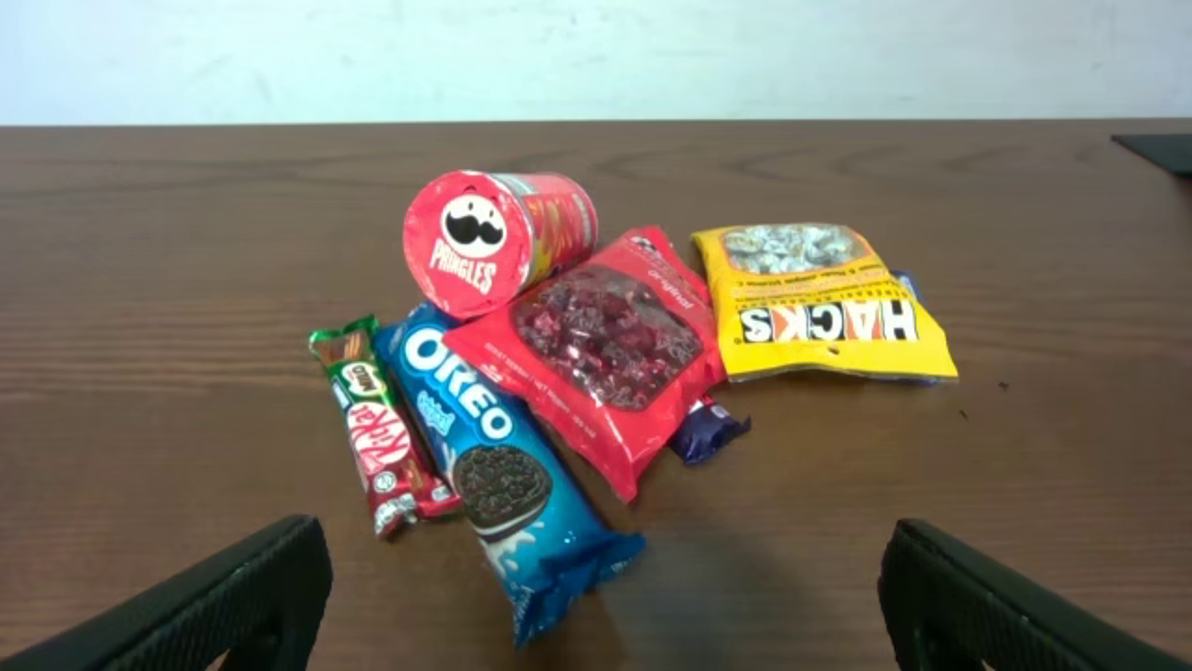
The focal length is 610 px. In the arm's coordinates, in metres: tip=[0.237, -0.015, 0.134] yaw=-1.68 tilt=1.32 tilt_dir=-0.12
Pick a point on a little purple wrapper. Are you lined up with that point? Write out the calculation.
Little purple wrapper: at (708, 429)
Where the gripper would land if it went straight down: below the picture
Error right in the picture ≈ 0.054 m
Error up in the picture ≈ 0.134 m
Picture right, in the arm's axes = (cos(yaw), sin(yaw)) = (cos(-1.68), sin(-1.68)) = (-0.109, -0.994)
Picture up, in the arm's axes = (-sin(yaw), cos(yaw)) = (0.994, -0.109)
Move = error right × picture right + error up × picture up = 0.054 × (-0.109, -0.994) + 0.134 × (0.994, -0.109) = (0.127, -0.068) m
Target = tip + move = (0.237, -0.015) + (0.127, -0.068) = (0.364, -0.083) m
Length of the move = √(0.127² + (-0.068)²) = 0.144 m
Lined up (within 0.02 m)? 0.144 ≥ 0.02, so no
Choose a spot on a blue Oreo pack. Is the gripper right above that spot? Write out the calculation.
Blue Oreo pack: at (488, 466)
Where the gripper would land if it went straight down: below the picture
Error right in the picture ≈ -0.039 m
Error up in the picture ≈ 0.092 m
Picture right, in the arm's axes = (cos(yaw), sin(yaw)) = (cos(-1.68), sin(-1.68)) = (-0.109, -0.994)
Picture up, in the arm's axes = (-sin(yaw), cos(yaw)) = (0.994, -0.109)
Move = error right × picture right + error up × picture up = -0.039 × (-0.109, -0.994) + 0.092 × (0.994, -0.109) = (0.096, 0.029) m
Target = tip + move = (0.237, -0.015) + (0.096, 0.029) = (0.333, 0.014) m
Length of the move = √(0.096² + 0.029²) = 0.100 m
Lined up (within 0.02 m)? 0.100 ≥ 0.02, so no
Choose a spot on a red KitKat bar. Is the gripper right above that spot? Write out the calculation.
Red KitKat bar: at (382, 448)
Where the gripper would land if it went straight down: below the picture
Error right in the picture ≈ -0.091 m
Error up in the picture ≈ 0.117 m
Picture right, in the arm's axes = (cos(yaw), sin(yaw)) = (cos(-1.68), sin(-1.68)) = (-0.109, -0.994)
Picture up, in the arm's axes = (-sin(yaw), cos(yaw)) = (0.994, -0.109)
Move = error right × picture right + error up × picture up = -0.091 × (-0.109, -0.994) + 0.117 × (0.994, -0.109) = (0.126, 0.078) m
Target = tip + move = (0.237, -0.015) + (0.126, 0.078) = (0.363, 0.063) m
Length of the move = √(0.126² + 0.078²) = 0.148 m
Lined up (within 0.02 m)? 0.148 ≥ 0.02, so no
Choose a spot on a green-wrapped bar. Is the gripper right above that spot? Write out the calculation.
Green-wrapped bar: at (345, 364)
Where the gripper would land if it went straight down: below the picture
Error right in the picture ≈ -0.122 m
Error up in the picture ≈ 0.165 m
Picture right, in the arm's axes = (cos(yaw), sin(yaw)) = (cos(-1.68), sin(-1.68)) = (-0.109, -0.994)
Picture up, in the arm's axes = (-sin(yaw), cos(yaw)) = (0.994, -0.109)
Move = error right × picture right + error up × picture up = -0.122 × (-0.109, -0.994) + 0.165 × (0.994, -0.109) = (0.177, 0.103) m
Target = tip + move = (0.237, -0.015) + (0.177, 0.103) = (0.414, 0.088) m
Length of the move = √(0.177² + 0.103²) = 0.205 m
Lined up (within 0.02 m)? 0.205 ≥ 0.02, so no
